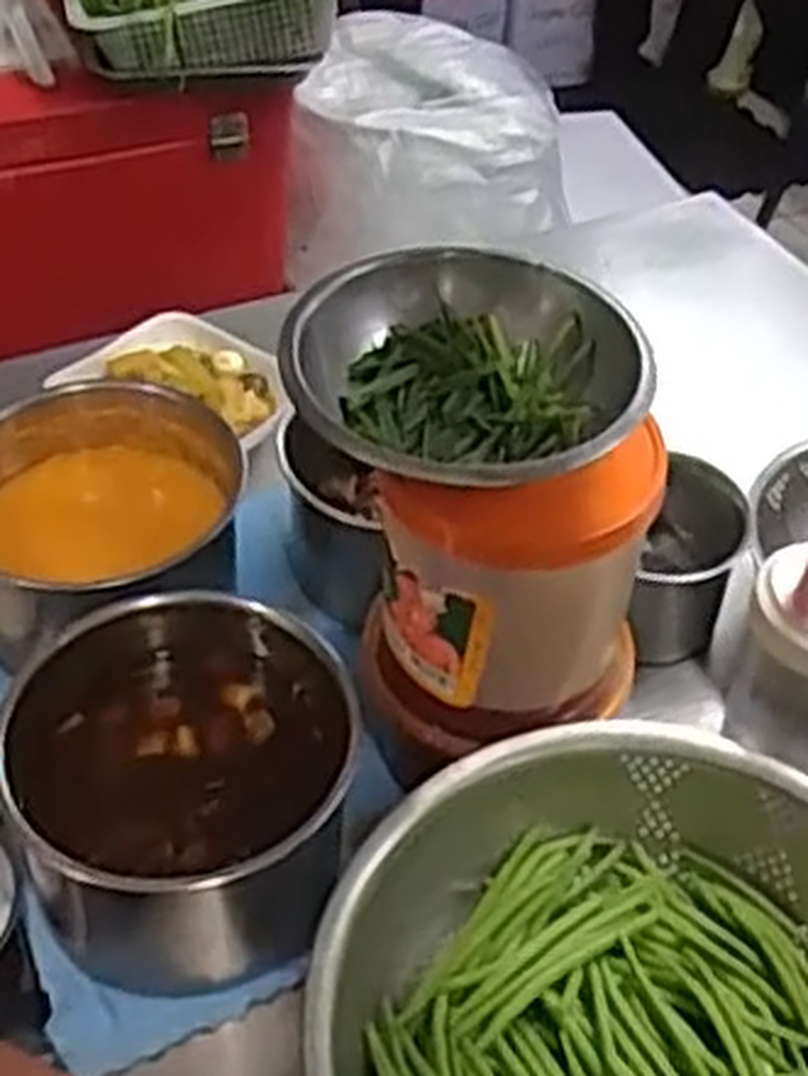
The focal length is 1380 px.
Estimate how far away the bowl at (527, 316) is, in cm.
66.2
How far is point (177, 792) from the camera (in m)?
0.659
